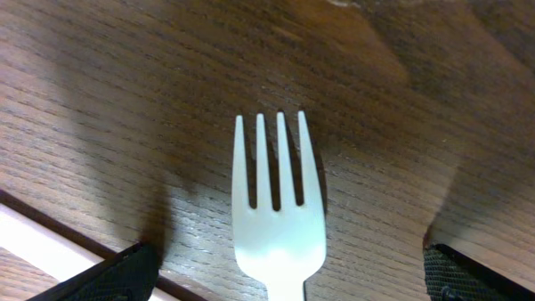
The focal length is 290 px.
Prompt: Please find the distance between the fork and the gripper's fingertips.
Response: 11 millimeters

